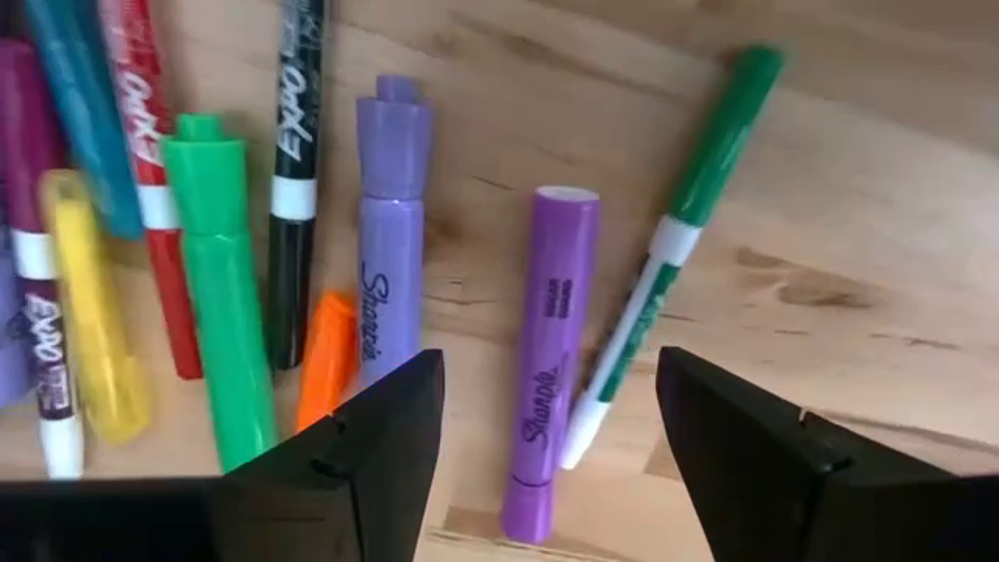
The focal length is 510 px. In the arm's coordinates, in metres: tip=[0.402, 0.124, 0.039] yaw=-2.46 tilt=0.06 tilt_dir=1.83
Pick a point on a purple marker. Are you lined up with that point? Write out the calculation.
Purple marker: pixel (567, 205)
Spot straight below the gripper: (552, 302)
Error right in the image ≈ 0.003 m
Error up in the image ≈ 0.027 m
Image right, in the arm's axes = (cos(yaw), sin(yaw)) = (cos(-2.46), sin(-2.46)) = (-0.777, -0.630)
Image up, in the arm's axes = (-sin(yaw), cos(yaw)) = (0.630, -0.777)
Move = error right × image right + error up × image up = 0.003 × (-0.777, -0.630) + 0.027 × (0.630, -0.777) = (0.015, -0.023) m
New position = tip + move = (0.402, 0.124) + (0.015, -0.023) = (0.417, 0.101) m
Length of the move = √(0.015² + (-0.023)²) = 0.027 m
Lined up (within 0.02 m)? 0.027 ≥ 0.02, so no
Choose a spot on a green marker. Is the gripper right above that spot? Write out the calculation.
Green marker: pixel (760, 61)
Spot straight below the gripper: (552, 302)
Error right in the image ≈ 0.050 m
Error up in the image ≈ 0.061 m
Image right, in the arm's axes = (cos(yaw), sin(yaw)) = (cos(-2.46), sin(-2.46)) = (-0.777, -0.630)
Image up, in the arm's axes = (-sin(yaw), cos(yaw)) = (0.630, -0.777)
Move = error right × image right + error up × image up = 0.050 × (-0.777, -0.630) + 0.061 × (0.630, -0.777) = (0.000, -0.079) m
New position = tip + move = (0.402, 0.124) + (0.000, -0.079) = (0.402, 0.045) m
Length of the move = √(0.000² + (-0.079)²) = 0.079 m
Lined up (within 0.02 m)? 0.079 ≥ 0.02, so no
